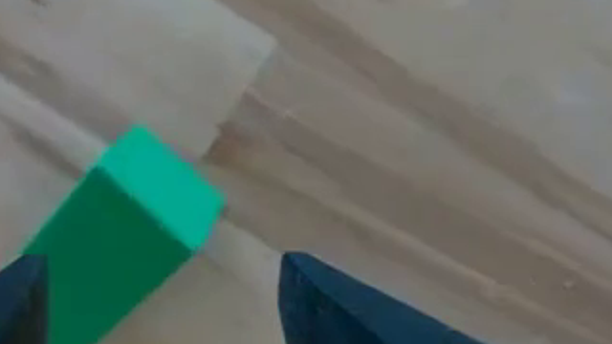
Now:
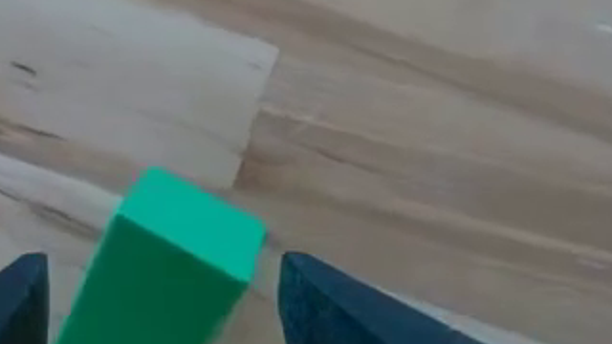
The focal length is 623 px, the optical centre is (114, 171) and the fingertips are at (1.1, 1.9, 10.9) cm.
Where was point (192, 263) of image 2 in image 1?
[153, 223]
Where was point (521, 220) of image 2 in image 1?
[442, 245]
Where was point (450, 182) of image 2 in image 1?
[392, 198]
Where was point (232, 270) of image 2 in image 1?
[188, 236]
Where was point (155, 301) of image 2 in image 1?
[114, 247]
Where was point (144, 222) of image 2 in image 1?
[119, 177]
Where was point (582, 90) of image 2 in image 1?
[532, 149]
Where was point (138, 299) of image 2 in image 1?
[99, 242]
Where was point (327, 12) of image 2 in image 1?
[330, 19]
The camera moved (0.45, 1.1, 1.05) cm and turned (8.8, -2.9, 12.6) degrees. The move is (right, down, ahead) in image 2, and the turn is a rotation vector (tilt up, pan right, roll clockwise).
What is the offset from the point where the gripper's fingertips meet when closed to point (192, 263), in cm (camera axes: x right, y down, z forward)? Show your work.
In image 1: (153, 223)
Lens distortion: small
Without the rotation = (153, 223) rotated by (-8.8, 2.9, -12.6) degrees = (207, 307)
Parallax in y = 307 - 263 = 44 px
Pixels from centre = 307 - 171 = 136 px
Depth = (focal length * move down - pixels from centre * move ahead) / parallax = (623 * 1.1 - 136 * 1.05) / 44 = (685.3 - 142.8) / 44 = 542.5 / 44 = 12.3 cm
Right of the camera = (x - centre x) * depth / focal length = (192 - 114) * 12.3 / 623 = 1.5 cm
Down from the camera = (y - centre y) * depth / focal length = (263 - 171) * 12.3 / 623 = 1.8 cm
From the fingertips = (right, down, depth) - fingertips = (1.5, 1.8, 12.3) - (1.1, 1.9, 10.9) = (0.4, -0.1, 1.4) cm
Between the fingers? maybe
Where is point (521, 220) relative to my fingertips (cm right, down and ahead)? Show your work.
In image 1: (442, 245)
Lens distortion: small
Without the rotation = (442, 245) rotated by (-8.8, 2.9, -12.6) degrees = (511, 266)
Parallax in y = 266 - 220 = 46 px
Pixels from centre = 266 - 171 = 95 px
Depth = (focal length * move down - pixels from centre * move ahead) / parallax = (623 * 1.1 - 95 * 1.05) / 46 = (685.3 - 99.75) / 46 = 585.55 / 46 = 12.7 cm
Right of the camera = (x - centre x) * depth / focal length = (521 - 114) * 12.7 / 623 = 8.3 cm
Down from the camera = (y - centre y) * depth / focal length = (220 - 171) * 12.7 / 623 = 1.0 cm
From the fingertips = (right, down, depth) - fingertips = (8.3, 1.0, 12.7) - (1.1, 1.9, 10.9) = (7.2, -0.9, 1.8) cm
Between the fingers? no
